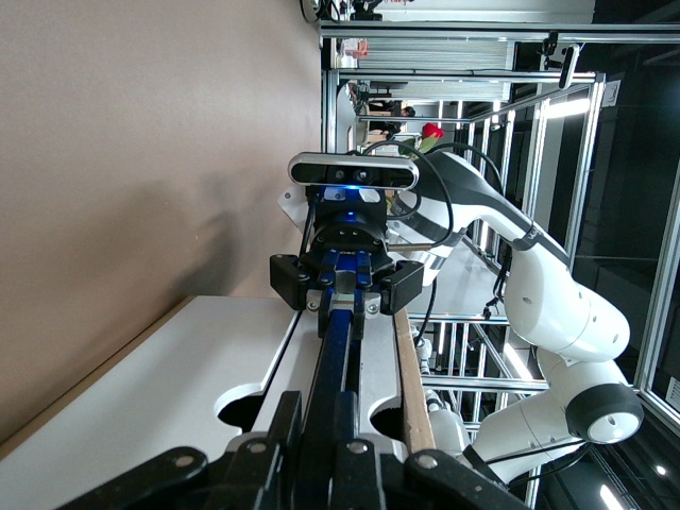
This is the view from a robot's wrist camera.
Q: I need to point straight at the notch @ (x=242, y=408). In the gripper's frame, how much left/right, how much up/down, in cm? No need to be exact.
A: Left by 5 centimeters; down by 3 centimeters.
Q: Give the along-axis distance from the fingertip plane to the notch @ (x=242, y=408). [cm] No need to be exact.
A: 7 centimeters.
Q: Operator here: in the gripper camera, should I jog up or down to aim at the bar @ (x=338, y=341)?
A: Up.
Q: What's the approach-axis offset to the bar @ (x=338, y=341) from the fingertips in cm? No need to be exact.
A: 6 centimeters.
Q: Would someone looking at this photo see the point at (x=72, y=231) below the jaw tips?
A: No.
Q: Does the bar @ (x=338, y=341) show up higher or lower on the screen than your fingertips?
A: Higher.
